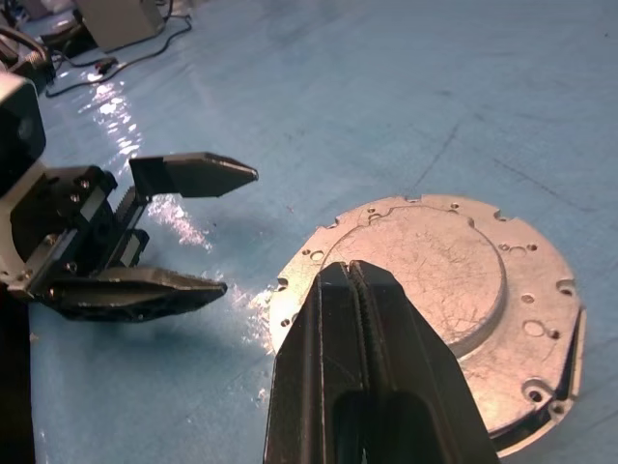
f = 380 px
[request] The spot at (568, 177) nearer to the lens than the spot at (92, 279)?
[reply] Nope.
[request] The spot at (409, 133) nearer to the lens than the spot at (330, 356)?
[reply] Nope.
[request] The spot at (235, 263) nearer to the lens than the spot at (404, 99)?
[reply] Yep.
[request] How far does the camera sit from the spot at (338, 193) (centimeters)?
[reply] Roughly 23.2 centimetres.
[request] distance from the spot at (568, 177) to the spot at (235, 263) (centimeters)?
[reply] Roughly 17.8 centimetres.
